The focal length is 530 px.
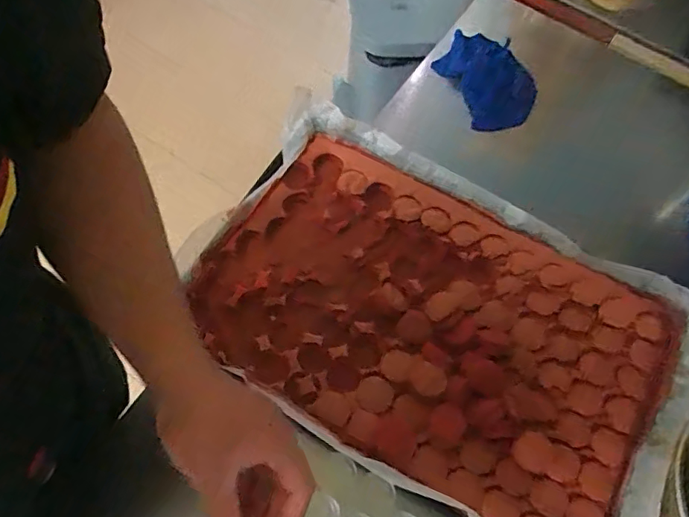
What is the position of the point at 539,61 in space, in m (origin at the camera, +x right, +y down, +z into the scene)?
(0.383, -0.388, 1.071)

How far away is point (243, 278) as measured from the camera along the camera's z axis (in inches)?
27.53

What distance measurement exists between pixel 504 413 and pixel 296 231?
352 millimetres

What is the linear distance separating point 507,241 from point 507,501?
0.328m

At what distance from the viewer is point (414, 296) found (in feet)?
2.289

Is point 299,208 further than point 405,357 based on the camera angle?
Yes

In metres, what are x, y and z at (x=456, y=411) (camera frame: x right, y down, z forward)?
(0.131, 0.180, 0.627)

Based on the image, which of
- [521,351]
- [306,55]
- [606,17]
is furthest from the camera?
[306,55]

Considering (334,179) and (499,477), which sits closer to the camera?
(499,477)

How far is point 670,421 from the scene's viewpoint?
651mm

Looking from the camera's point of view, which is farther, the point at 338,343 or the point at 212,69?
the point at 212,69

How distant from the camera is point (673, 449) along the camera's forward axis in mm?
639

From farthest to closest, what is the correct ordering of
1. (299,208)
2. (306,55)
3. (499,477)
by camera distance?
(306,55) > (299,208) > (499,477)

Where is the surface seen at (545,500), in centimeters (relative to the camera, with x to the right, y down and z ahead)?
(22.5, 27.3, 60.3)

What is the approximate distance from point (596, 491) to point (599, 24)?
0.797 m

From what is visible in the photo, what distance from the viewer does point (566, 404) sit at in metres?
0.649

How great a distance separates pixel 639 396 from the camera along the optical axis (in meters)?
0.658

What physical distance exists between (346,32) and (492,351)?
149.1 centimetres

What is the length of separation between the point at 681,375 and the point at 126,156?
0.681m

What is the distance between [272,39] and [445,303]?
1.511m

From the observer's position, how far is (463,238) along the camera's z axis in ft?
2.421

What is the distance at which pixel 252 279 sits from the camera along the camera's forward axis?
0.700m

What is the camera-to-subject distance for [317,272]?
71.1 centimetres
